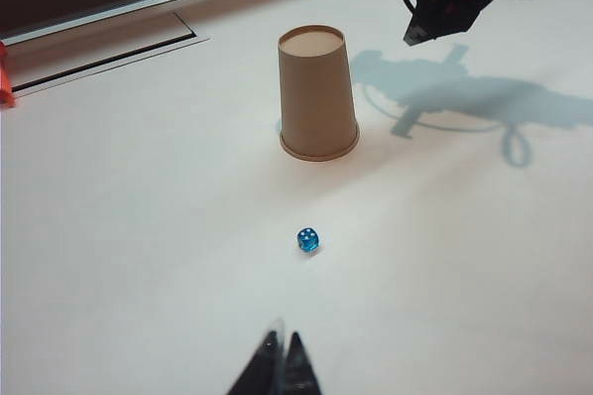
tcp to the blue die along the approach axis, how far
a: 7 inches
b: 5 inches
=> a
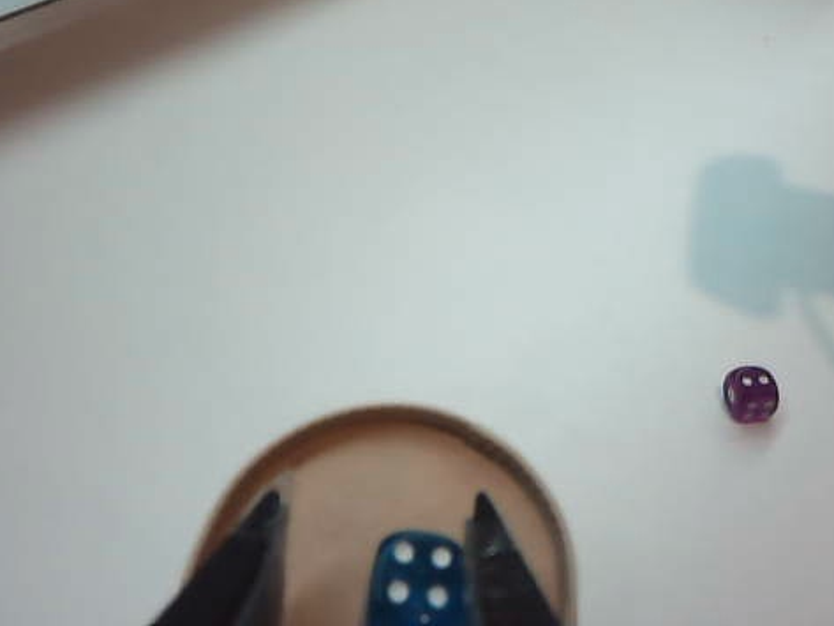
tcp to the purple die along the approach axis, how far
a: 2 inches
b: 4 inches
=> b
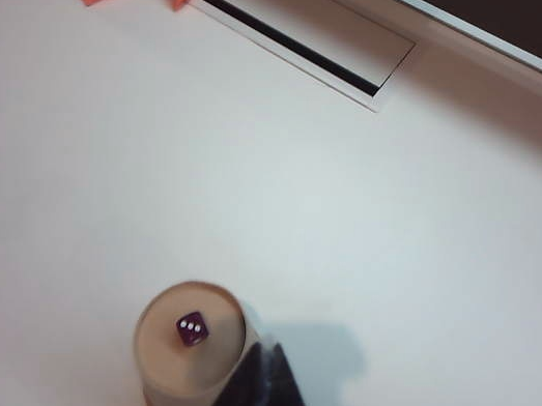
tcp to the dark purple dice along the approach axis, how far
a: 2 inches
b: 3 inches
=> b
